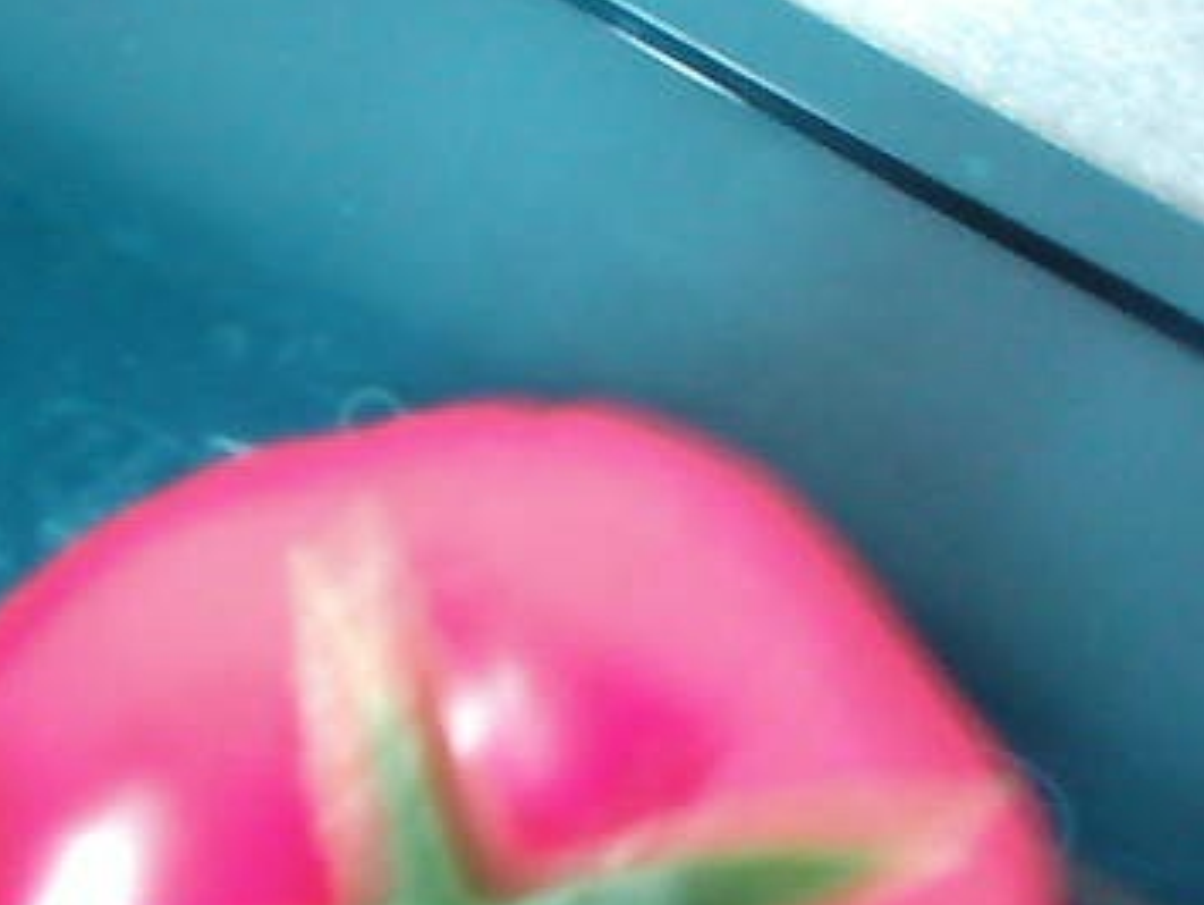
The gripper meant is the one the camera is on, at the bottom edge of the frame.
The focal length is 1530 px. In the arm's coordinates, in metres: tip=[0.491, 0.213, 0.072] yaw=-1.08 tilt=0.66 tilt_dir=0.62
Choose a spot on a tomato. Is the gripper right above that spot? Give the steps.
Tomato: at (471, 886)
Going straight down, the gripper lands at: (454, 870)
Offset right in the picture ≈ 0.004 m
Offset up in the picture ≈ -0.002 m
Picture right, in the arm's axes = (cos(yaw), sin(yaw)) = (cos(-1.08), sin(-1.08)) = (0.471, -0.882)
Picture up, in the arm's axes = (-sin(yaw), cos(yaw)) = (0.882, 0.471)
Move = offset right * picture right + offset up * picture up = 0.004 * (0.471, -0.882) + (-0.002) * (0.882, 0.471) = (0.000, -0.004) m
Goal = tip + move = (0.491, 0.213) + (0.000, -0.004) = (0.491, 0.209) m
Distance to move = sqrt(0.000^2 + (-0.004)^2) = 0.004 m
Lined up (within 0.02 m)? 0.004 < 0.02, so yes
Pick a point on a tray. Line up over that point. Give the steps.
Tray: at (8, 205)
Going straight down, the gripper lands at: (454, 870)
Offset right in the picture ≈ -0.049 m
Offset up in the picture ≈ 0.068 m
Picture right, in the arm's axes = (cos(yaw), sin(yaw)) = (cos(-1.08), sin(-1.08)) = (0.471, -0.882)
Picture up, in the arm's axes = (-sin(yaw), cos(yaw)) = (0.882, 0.471)
Move = offset right * picture right + offset up * picture up = -0.049 * (0.471, -0.882) + 0.068 * (0.882, 0.471) = (0.037, 0.075) m
Goal = tip + move = (0.491, 0.213) + (0.037, 0.075) = (0.528, 0.288) m
Distance to move = sqrt(0.037^2 + 0.075^2) = 0.084 m
Lined up already (within 0.02 m)? 0.084 >= 0.02, so no
